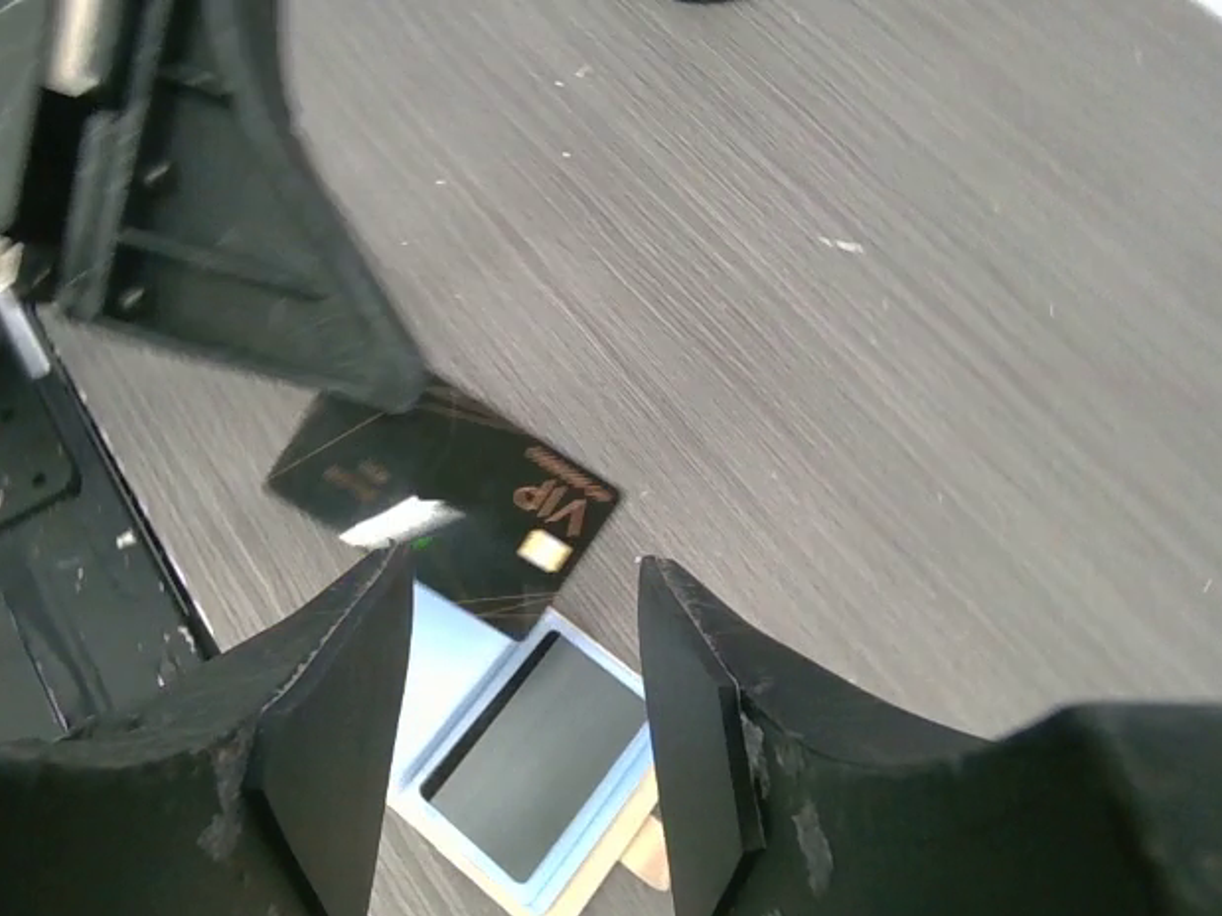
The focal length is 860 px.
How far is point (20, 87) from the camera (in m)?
0.175
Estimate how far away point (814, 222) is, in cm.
46.2
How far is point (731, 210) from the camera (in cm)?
46.5
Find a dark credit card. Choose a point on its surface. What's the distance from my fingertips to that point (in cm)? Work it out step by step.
Where the fingertips would meet: at (516, 573), depth ≈ 14.9 cm
Dark credit card: at (433, 478), depth ≈ 22.7 cm
Ahead = object depth - fingertip depth = 22.7 - 14.9 = 7.8 cm
Right of the fingertips ≈ -2.4 cm
Down from the fingertips ≈ -1.6 cm
Total distance = √(ahead² + right² + down²) = √(7.8² + (-2.4)² + (-1.6)²) = 8.3 cm
